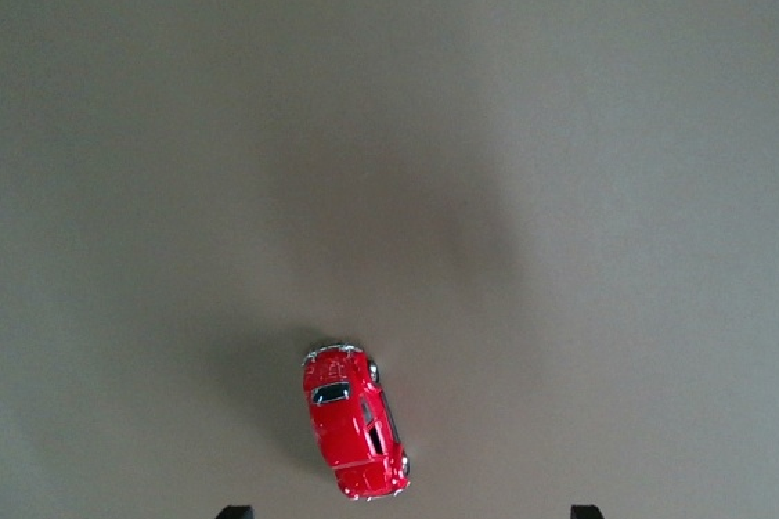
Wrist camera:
- If I'm looking through this camera, how far away is the toy?
A. 33 centimeters
B. 62 centimeters
- A
- Jaw opening for the toy?
A. 5 centimeters
B. 9 centimeters
C. 15 centimeters
- A
- Estimate the actual length of the toy.
A. 10 centimeters
B. 21 centimeters
- A
